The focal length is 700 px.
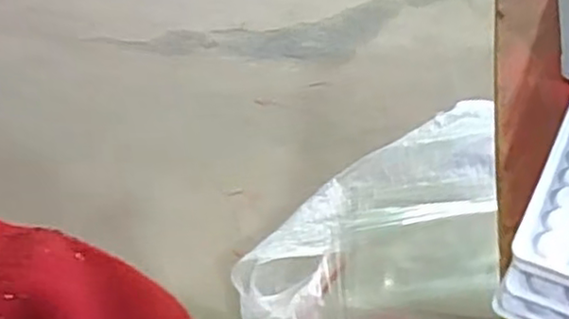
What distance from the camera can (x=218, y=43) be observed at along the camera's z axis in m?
1.15

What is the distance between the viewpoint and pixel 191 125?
1105 mm

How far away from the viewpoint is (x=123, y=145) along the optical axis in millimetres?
1139

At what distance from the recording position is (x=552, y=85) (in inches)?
13.90

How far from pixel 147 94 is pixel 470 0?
0.56 m

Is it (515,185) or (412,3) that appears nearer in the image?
(515,185)

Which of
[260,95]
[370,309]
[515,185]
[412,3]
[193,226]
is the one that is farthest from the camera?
[412,3]

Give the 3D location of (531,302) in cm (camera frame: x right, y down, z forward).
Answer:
(9.7, 5.6, 26.4)

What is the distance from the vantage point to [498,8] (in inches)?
15.60

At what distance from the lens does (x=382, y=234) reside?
0.73 m

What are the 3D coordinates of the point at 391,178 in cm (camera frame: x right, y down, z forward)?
(12.1, 2.2, 76.8)

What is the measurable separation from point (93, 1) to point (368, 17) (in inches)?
18.21

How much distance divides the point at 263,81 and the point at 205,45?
13.6 centimetres

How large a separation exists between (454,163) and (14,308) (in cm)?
52.7

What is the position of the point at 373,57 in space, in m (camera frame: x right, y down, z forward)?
(0.146, -0.166, 1.119)

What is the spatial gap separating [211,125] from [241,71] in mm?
99

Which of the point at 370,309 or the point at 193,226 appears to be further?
the point at 193,226

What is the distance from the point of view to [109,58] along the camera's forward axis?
1.18 meters

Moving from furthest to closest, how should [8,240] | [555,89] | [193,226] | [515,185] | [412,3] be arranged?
[412,3] → [193,226] → [8,240] → [555,89] → [515,185]

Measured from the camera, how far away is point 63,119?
1.18 metres

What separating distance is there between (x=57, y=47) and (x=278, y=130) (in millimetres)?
414

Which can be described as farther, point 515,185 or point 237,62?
point 237,62

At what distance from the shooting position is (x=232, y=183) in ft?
3.21
